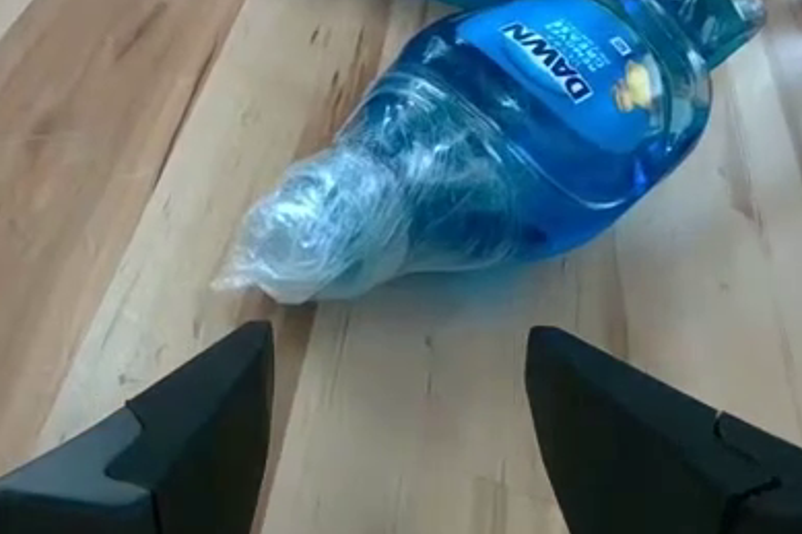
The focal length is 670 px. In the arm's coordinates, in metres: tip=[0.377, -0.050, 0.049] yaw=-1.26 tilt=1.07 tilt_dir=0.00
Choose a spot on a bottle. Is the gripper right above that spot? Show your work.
Bottle: at (535, 112)
Where the gripper would land: (305, 440)
Offset right in the image: about 0.037 m
Offset up in the image: about 0.074 m
Image right, in the arm's axes = (cos(yaw), sin(yaw)) = (cos(-1.26), sin(-1.26)) = (0.306, -0.952)
Image up, in the arm's axes = (-sin(yaw), cos(yaw)) = (0.952, 0.306)
Move = offset right * image right + offset up * image up = 0.037 * (0.306, -0.952) + 0.074 * (0.952, 0.306) = (0.082, -0.013) m
New position = tip + move = (0.377, -0.050) + (0.082, -0.013) = (0.459, -0.063) m
Length of the move = sqrt(0.082^2 + (-0.013)^2) = 0.083 m
Lined up (within 0.02 m)? 0.083 >= 0.02, so no
